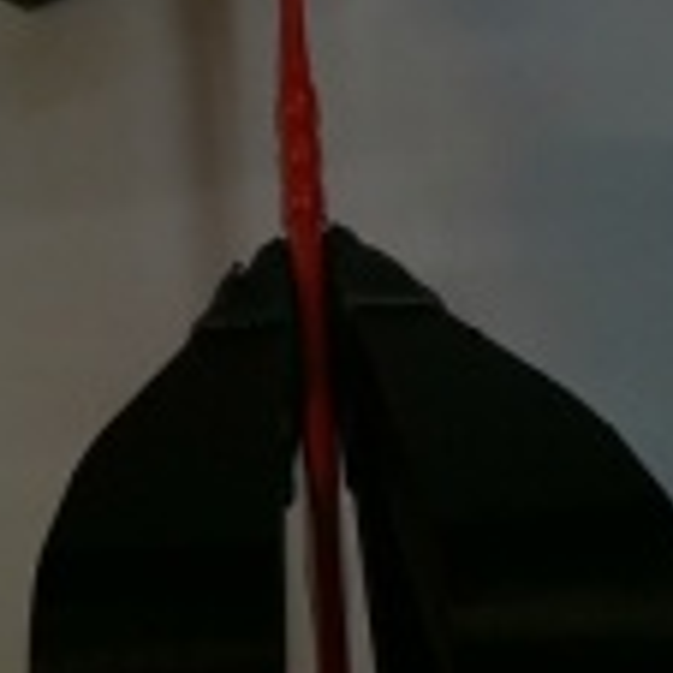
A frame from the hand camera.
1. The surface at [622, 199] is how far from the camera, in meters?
0.210
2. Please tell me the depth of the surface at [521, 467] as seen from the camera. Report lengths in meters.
0.084
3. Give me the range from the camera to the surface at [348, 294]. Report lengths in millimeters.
115
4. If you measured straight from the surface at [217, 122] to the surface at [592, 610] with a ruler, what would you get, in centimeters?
15.4
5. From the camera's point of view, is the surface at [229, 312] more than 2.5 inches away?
Yes.
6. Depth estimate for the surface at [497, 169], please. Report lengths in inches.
8.3
